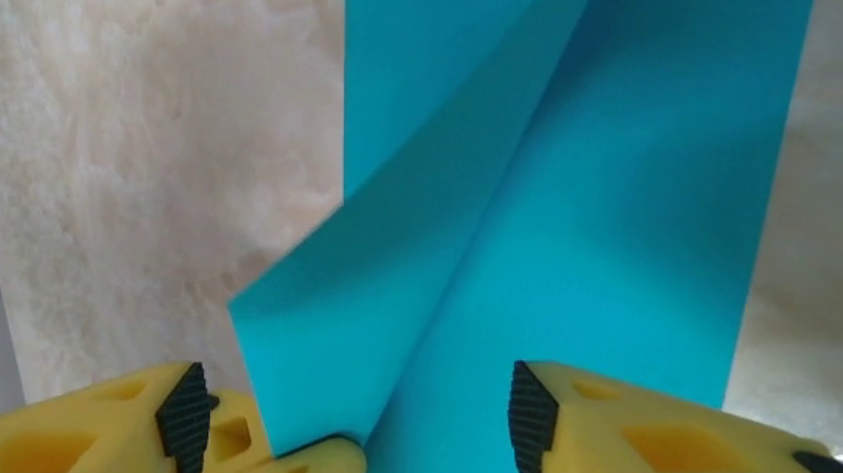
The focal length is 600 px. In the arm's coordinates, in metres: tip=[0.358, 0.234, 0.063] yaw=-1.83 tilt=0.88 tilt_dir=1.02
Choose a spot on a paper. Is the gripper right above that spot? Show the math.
Paper: at (588, 238)
Spot straight below the gripper: (540, 297)
Error right in the picture ≈ 0.009 m
Error up in the picture ≈ 0.015 m
Picture right, in the arm's axes = (cos(yaw), sin(yaw)) = (cos(-1.83), sin(-1.83)) = (-0.256, -0.967)
Picture up, in the arm's axes = (-sin(yaw), cos(yaw)) = (0.967, -0.256)
Move = error right × picture right + error up × picture up = 0.009 × (-0.256, -0.967) + 0.015 × (0.967, -0.256) = (0.012, -0.013) m
New position = tip + move = (0.358, 0.234) + (0.012, -0.013) = (0.370, 0.221) m
Length of the move = √(0.012² + (-0.013)²) = 0.018 m
Lined up (within 0.02 m)? 0.018 < 0.02, so yes
